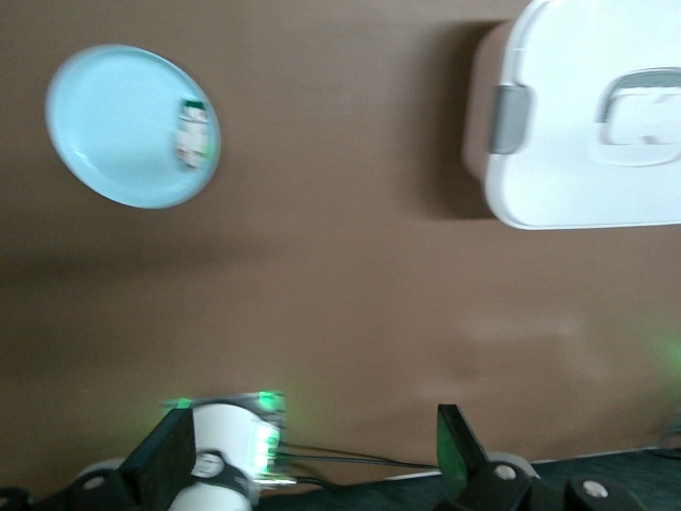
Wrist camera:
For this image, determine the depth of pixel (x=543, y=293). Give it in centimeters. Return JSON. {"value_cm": 69.3}
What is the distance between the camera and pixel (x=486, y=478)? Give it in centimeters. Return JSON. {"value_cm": 10.3}
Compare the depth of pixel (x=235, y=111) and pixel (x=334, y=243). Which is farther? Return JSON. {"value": "pixel (x=334, y=243)"}
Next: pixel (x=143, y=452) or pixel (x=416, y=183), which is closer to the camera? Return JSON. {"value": "pixel (x=143, y=452)"}
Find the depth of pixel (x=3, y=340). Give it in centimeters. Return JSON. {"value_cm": 59.7}
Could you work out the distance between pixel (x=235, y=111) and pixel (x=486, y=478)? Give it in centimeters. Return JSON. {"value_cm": 50.2}
